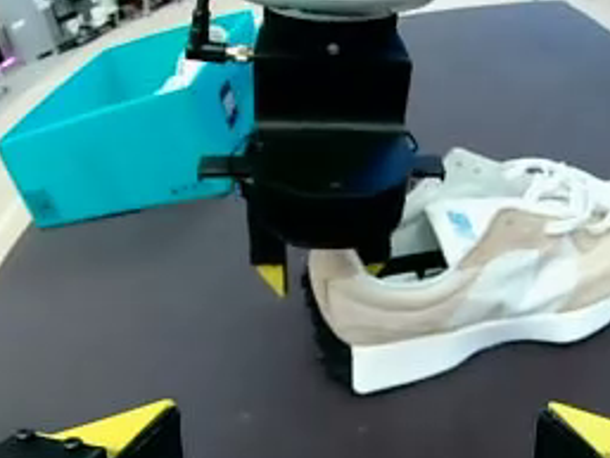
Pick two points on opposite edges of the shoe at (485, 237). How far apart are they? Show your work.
Real size ≈ 13.3 cm
Edges: (464, 153), (511, 341)
Size in the image = sqrt((511 - 464)^2 + (341 - 153)^2) = 194 px
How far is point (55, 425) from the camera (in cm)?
33.5
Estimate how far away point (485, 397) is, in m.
0.31
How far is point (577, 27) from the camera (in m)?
0.86
